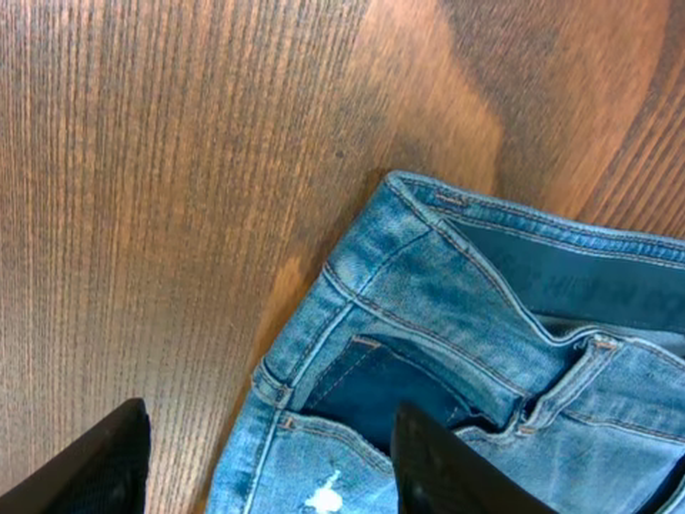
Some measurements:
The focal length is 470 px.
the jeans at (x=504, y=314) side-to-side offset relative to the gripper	right by 8.2 centimetres
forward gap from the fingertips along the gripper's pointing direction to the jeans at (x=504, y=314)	6.8 centimetres
